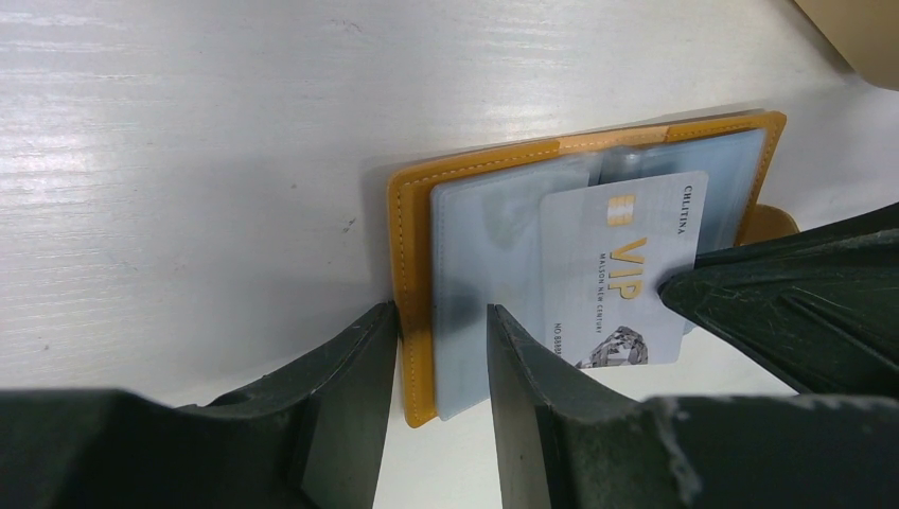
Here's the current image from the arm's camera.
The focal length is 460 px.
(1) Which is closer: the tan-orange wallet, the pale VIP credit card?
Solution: Looking at the tan-orange wallet and the pale VIP credit card, the camera sits closer to the tan-orange wallet.
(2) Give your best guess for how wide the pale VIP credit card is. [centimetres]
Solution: A gripper closing on the pale VIP credit card needs an opening of about 5.6 centimeters.
